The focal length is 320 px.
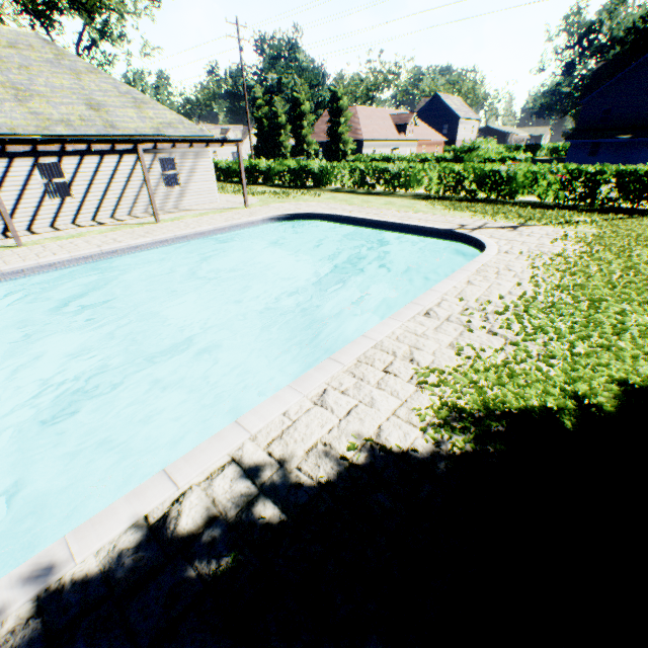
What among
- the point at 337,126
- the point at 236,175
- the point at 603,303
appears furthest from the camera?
the point at 337,126

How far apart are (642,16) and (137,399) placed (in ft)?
247

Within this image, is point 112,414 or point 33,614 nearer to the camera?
point 33,614

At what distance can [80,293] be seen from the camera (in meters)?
10.5

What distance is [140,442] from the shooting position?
21.6 ft

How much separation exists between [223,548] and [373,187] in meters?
22.5

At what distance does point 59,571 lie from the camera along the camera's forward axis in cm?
243

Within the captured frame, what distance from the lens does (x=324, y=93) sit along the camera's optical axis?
169ft

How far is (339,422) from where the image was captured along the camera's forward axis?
3734 mm

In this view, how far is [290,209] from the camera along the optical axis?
16766 mm

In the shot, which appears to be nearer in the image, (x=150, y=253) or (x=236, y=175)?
(x=150, y=253)

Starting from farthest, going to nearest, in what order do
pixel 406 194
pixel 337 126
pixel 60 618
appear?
pixel 337 126 → pixel 406 194 → pixel 60 618

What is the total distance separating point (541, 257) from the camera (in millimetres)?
8836

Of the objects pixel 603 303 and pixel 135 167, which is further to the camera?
pixel 135 167

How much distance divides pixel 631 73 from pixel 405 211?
1674 inches

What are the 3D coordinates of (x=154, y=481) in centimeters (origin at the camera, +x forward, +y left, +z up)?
(308, 161, -149)

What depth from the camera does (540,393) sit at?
4008 mm

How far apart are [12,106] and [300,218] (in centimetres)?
1202

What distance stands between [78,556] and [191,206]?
18.8 metres

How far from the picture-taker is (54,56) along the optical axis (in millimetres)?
15188

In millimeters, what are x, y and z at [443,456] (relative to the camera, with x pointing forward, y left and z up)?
(3305, -1224, -1348)

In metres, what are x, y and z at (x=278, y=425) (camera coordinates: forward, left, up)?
(3.71, 0.52, -1.17)

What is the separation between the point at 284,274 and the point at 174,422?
35.2 ft
